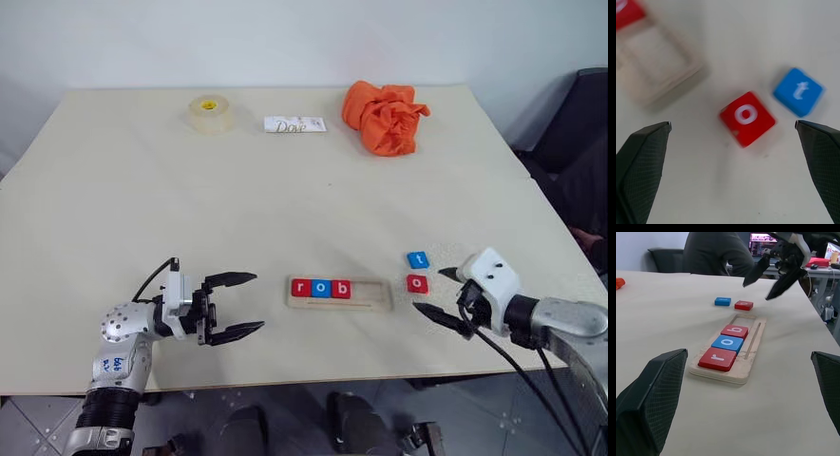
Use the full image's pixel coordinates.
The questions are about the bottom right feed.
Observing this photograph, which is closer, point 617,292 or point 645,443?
point 645,443

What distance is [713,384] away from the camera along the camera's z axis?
0.179 metres

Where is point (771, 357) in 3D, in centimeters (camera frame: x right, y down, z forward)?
(5.4, 1.6, 22.4)

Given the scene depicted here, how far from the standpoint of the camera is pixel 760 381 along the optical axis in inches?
7.25

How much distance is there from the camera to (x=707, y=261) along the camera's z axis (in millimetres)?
886

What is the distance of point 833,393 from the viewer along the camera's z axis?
78 mm

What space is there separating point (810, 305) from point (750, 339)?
0.252 m

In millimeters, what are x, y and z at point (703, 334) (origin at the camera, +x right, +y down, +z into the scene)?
(-36, -13, 273)

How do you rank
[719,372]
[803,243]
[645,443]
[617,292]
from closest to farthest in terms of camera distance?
[645,443], [719,372], [803,243], [617,292]

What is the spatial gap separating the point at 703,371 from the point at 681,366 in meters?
0.092

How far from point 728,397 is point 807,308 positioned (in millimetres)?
317

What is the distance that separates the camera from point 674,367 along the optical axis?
0.083 meters

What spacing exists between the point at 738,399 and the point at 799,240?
255 millimetres

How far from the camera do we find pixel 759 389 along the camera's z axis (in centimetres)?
17.4

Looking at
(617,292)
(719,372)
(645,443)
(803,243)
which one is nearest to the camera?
(645,443)

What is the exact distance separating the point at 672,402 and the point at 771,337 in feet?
0.697

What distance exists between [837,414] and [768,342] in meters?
0.186

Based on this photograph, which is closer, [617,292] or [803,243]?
[803,243]

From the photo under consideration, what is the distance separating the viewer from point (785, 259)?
298 millimetres

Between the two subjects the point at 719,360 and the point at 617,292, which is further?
the point at 617,292

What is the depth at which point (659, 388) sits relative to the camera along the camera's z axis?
0.066 metres

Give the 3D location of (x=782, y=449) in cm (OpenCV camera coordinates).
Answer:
(3.5, 6.8, 11.5)

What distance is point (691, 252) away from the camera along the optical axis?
2.919 feet
